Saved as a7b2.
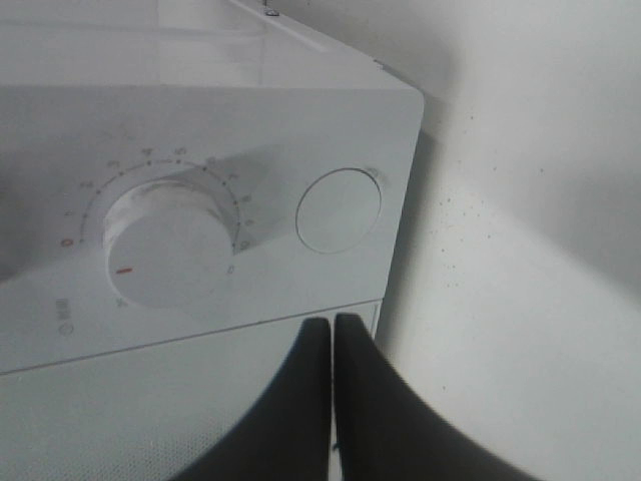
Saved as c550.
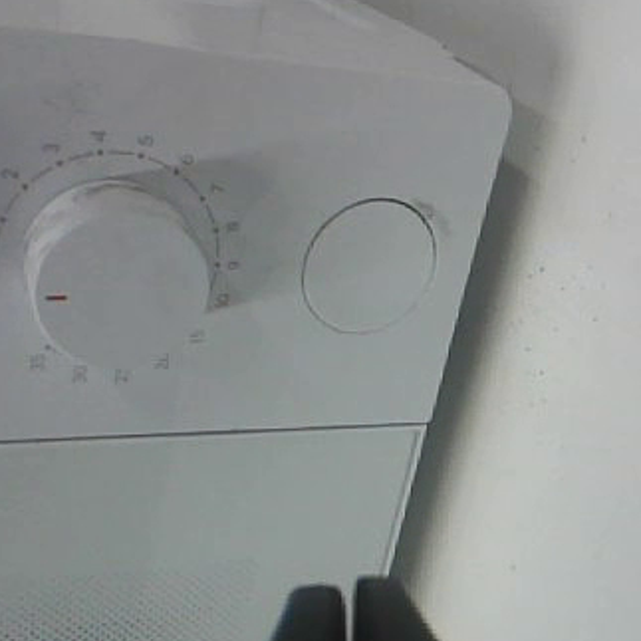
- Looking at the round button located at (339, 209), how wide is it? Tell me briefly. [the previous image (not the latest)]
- Close to 3.4 centimeters.
